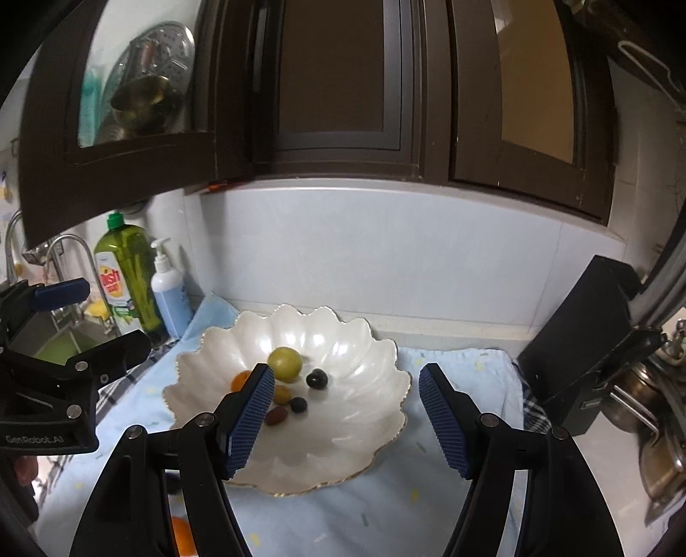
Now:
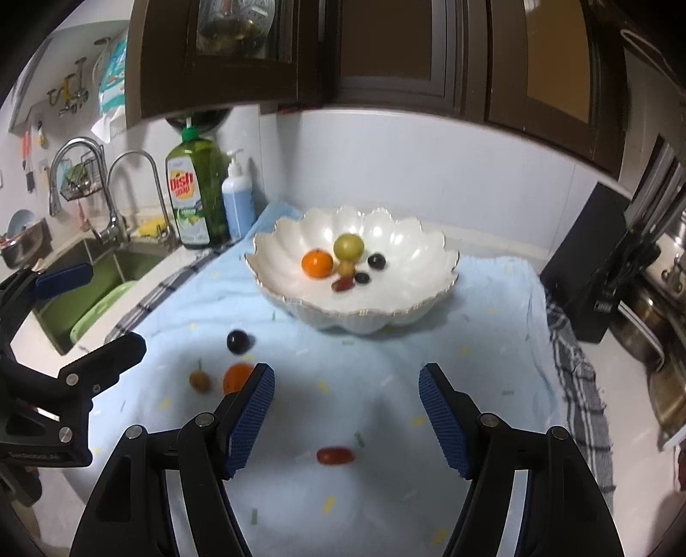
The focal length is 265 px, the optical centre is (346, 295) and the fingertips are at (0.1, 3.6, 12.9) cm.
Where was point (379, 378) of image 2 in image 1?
[313, 534]
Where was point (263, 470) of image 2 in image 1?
out of view
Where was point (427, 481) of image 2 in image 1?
out of view
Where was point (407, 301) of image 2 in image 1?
[349, 441]
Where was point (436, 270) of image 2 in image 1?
[385, 395]
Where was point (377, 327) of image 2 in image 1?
[311, 486]
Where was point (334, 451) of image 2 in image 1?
out of view
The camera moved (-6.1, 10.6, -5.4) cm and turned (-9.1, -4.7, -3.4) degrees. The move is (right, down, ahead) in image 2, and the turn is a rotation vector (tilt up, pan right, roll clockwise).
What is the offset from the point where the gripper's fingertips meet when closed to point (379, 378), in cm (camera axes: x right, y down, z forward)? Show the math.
Same point in image 1: (313, 534)
Lens distortion: too large to triangulate
Depth by eye ≈ 25.7 cm
Right of the camera ≈ 3.3 cm
Down from the camera ≈ 8.4 cm
Offset = (right, down, depth) − fingertips = (3.3, 8.4, 25.7) − (0.1, 3.6, 12.9) = (3.2, 4.8, 12.8) cm
Is that point where the fingertips would close? no
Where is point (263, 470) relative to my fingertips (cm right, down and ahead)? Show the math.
Same point in image 1: out of view, so can't triangulate
Depth by eye ≈ 17.7 cm
Right of the camera ≈ -7.0 cm
Down from the camera ≈ 14.6 cm
Offset = (right, down, depth) − fingertips = (-7.0, 14.6, 17.7) − (0.1, 3.6, 12.9) = (-7.1, 11.0, 4.8) cm
Is that point where the fingertips would close? no
